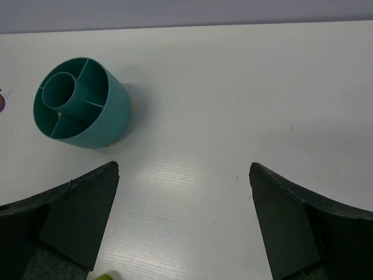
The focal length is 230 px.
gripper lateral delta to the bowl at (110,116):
12.6 cm left
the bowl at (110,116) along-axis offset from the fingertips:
18.2 cm
